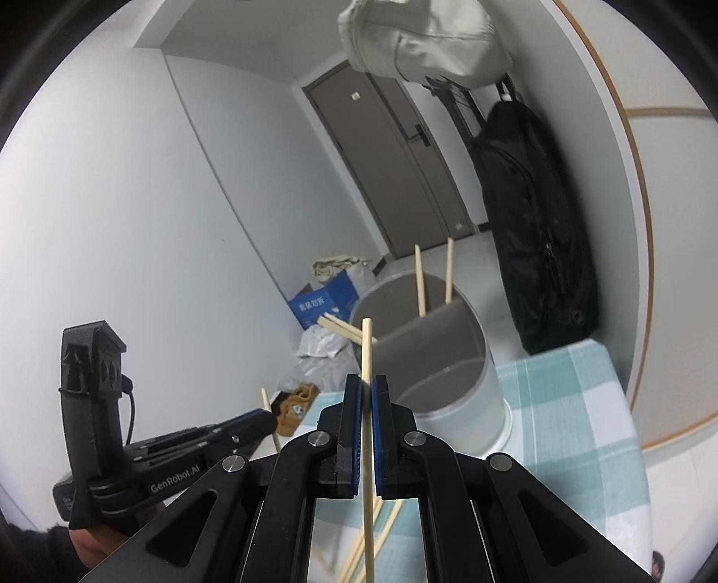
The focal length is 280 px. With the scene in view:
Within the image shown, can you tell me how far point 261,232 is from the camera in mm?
1450

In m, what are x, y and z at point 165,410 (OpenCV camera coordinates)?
(-0.778, 0.364, 0.820)

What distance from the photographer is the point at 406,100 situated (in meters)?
1.82

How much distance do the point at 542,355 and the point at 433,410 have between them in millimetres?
198

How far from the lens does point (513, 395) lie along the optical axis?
0.938 ft

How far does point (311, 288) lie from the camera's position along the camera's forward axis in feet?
5.59

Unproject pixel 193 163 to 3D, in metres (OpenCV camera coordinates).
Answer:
(-0.913, -0.799, 1.092)

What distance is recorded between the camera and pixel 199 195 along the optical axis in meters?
1.12

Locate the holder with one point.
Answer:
[449, 359]

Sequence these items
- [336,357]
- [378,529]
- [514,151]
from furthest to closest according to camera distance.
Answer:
1. [336,357]
2. [514,151]
3. [378,529]

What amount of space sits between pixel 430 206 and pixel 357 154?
833 millimetres

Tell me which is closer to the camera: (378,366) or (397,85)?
(378,366)

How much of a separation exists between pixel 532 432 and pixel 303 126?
2.65 meters

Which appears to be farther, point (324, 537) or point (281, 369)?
point (281, 369)

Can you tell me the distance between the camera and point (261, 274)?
4.586 ft

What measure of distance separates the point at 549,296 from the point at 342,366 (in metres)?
0.96

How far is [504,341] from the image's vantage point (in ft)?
3.26

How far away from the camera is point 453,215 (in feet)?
7.48
